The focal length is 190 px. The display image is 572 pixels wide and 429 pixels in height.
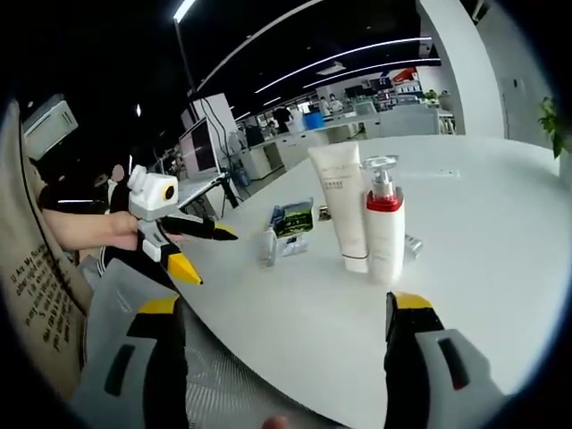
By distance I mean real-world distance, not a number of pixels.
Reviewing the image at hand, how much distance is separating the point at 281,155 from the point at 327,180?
313.4cm

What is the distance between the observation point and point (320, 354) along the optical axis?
167mm

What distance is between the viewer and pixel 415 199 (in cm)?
34.6

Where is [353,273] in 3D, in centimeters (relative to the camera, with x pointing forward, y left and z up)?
(25.9, -10.3, -8.9)

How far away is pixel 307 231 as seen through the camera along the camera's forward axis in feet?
1.30

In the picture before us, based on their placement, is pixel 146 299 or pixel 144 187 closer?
pixel 144 187

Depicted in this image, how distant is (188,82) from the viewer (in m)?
0.40

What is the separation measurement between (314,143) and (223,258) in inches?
100.48

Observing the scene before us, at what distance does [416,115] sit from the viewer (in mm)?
810

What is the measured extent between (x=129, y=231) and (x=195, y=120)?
2.232ft

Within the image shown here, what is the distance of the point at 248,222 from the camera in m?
0.55

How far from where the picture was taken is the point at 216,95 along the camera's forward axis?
392.6cm

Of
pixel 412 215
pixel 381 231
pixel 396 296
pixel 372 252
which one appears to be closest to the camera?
pixel 396 296

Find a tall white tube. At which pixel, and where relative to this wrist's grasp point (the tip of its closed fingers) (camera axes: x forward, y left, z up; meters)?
(337,206), offset (0.089, -0.051, 0.064)

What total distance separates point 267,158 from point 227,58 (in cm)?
230.8

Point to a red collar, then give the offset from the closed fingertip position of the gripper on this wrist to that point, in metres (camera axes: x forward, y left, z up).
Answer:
[385,204], offset (0.037, -0.087, 0.064)

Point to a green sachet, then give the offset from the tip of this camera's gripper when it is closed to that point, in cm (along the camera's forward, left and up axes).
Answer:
(293, 219), offset (33.4, -1.0, 4.1)

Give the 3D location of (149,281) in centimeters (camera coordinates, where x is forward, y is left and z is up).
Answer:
(30.5, 28.7, -14.6)

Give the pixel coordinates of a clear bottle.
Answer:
(268,245)

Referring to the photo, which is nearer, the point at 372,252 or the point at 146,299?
the point at 372,252

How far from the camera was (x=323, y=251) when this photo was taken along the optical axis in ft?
1.07
